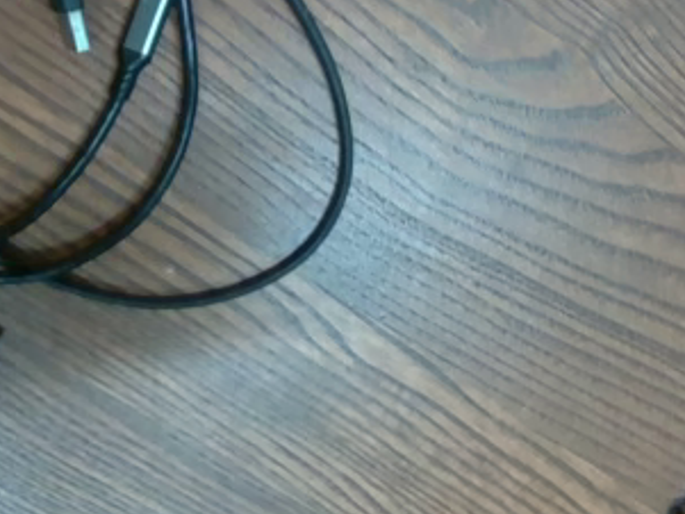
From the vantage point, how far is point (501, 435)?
29.3cm

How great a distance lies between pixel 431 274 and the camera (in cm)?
27.5

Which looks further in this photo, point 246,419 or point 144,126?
point 246,419

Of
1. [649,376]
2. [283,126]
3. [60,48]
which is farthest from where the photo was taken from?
[649,376]

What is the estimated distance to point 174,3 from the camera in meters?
0.237

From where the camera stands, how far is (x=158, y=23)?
0.233m

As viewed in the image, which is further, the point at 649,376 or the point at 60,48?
the point at 649,376

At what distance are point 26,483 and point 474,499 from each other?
0.556ft

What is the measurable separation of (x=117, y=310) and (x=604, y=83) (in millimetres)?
196

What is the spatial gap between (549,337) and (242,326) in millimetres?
120

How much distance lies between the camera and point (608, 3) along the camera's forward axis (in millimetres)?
276

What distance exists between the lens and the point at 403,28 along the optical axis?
0.849 ft

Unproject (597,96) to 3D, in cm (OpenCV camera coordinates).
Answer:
(9.5, -6.0, 28.1)

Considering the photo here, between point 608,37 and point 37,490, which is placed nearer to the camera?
point 37,490

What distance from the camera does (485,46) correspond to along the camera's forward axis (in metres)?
0.267

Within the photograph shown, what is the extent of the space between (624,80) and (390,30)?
0.093m

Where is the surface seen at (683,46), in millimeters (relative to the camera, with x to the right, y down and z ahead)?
(129, -80, 287)

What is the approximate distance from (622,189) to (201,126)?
0.161 meters

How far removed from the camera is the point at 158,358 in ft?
0.836

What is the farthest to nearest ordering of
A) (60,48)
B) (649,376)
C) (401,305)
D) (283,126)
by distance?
(649,376)
(401,305)
(283,126)
(60,48)

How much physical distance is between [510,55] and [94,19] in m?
0.144

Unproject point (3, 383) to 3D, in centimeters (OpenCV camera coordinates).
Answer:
(-11.5, 4.3, 24.3)

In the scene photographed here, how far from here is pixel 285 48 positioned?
0.250 m
